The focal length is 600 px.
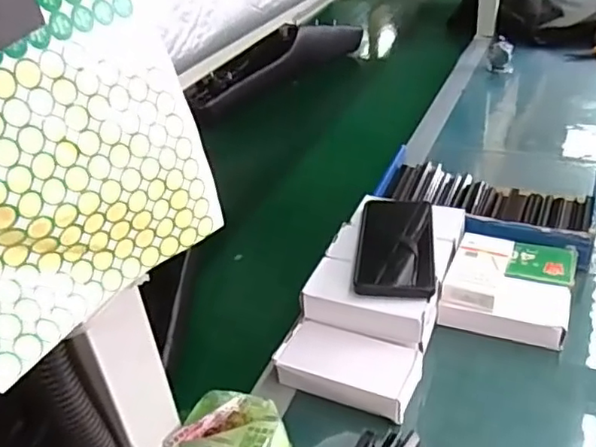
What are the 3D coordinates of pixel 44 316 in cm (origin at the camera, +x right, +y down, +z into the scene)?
(-10.5, 3.8, 25.1)

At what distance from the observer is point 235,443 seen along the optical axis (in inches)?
14.64

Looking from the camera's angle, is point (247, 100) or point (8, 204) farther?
point (247, 100)

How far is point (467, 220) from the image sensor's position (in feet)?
2.296

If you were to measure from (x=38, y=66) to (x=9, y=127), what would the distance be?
0.028m

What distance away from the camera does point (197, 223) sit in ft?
1.036

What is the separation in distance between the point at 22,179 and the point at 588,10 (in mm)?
1611

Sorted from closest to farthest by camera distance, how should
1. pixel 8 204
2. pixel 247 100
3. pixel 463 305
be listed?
pixel 8 204, pixel 463 305, pixel 247 100

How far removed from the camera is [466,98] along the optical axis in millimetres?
1205

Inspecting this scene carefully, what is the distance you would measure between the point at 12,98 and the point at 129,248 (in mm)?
90

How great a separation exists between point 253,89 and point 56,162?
3.133 feet

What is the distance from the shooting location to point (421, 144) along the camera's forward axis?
3.284 feet

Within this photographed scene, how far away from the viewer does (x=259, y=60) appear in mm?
1233

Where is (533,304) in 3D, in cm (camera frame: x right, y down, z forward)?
(23.3, 8.0, 58.4)

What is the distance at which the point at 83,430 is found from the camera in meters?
0.318

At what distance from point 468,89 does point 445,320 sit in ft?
2.414

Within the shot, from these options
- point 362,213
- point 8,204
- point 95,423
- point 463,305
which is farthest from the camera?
point 362,213

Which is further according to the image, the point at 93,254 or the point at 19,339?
the point at 93,254

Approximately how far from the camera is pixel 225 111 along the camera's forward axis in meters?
1.135

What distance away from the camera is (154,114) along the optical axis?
0.283m

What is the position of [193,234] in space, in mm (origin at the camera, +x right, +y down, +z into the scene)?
(-55, 6, 316)

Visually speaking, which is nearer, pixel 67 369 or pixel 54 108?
pixel 54 108

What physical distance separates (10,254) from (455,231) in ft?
1.662
